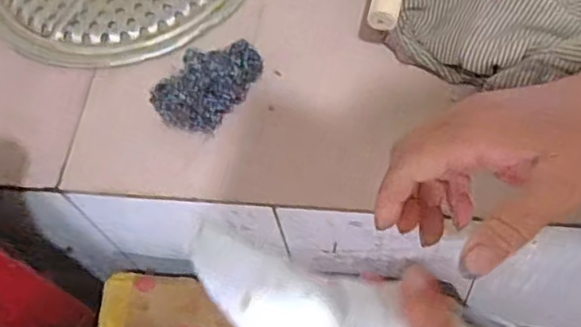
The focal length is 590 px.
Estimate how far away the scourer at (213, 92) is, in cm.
53.6
